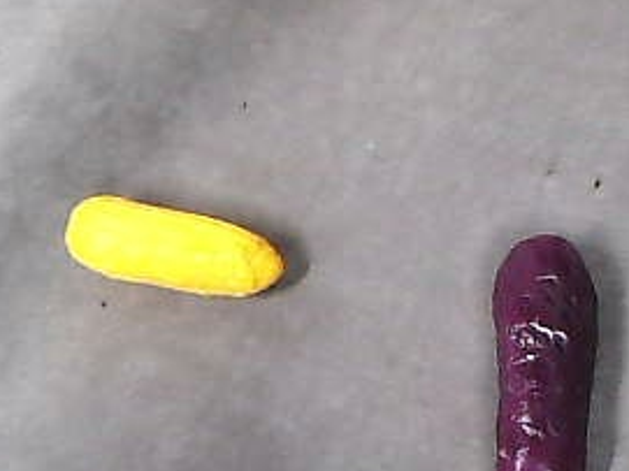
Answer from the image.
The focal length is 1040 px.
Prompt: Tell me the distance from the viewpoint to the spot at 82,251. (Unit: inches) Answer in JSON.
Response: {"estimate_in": 22.2}

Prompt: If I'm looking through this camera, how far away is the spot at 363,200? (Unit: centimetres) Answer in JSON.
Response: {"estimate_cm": 54.5}

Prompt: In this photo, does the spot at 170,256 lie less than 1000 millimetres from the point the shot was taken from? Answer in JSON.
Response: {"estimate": true}

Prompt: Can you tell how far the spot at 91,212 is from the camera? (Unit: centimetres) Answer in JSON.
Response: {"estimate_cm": 56.5}

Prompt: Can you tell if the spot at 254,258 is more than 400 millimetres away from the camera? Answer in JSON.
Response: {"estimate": true}

